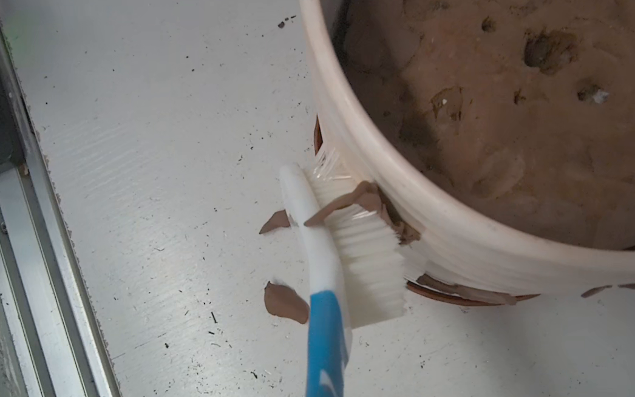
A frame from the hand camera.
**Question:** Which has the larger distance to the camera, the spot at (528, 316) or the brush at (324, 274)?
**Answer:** spot at (528, 316)

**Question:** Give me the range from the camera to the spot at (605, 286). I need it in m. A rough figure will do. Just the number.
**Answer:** 0.12

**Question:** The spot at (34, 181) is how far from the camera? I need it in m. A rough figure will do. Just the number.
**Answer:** 0.30

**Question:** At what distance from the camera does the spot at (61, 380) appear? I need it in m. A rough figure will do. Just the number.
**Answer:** 0.27

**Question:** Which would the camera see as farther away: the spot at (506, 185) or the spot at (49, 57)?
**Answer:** spot at (49, 57)

